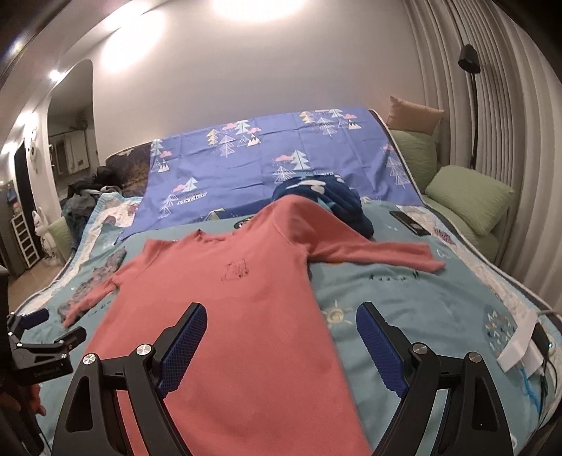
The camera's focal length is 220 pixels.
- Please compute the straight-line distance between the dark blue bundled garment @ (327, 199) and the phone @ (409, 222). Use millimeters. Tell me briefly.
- It's about 349 millimeters.
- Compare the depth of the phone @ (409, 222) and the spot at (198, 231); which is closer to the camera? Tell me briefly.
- The spot at (198, 231), by the look of it.
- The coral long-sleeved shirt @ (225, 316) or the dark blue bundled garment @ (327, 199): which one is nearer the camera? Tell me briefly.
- That's the coral long-sleeved shirt.
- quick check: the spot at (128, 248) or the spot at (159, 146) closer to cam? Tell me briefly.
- The spot at (128, 248) is nearer the lens.
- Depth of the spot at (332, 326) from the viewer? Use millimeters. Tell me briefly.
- The depth is 247 millimeters.
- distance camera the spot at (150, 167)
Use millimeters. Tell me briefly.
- It's 1164 millimeters away.
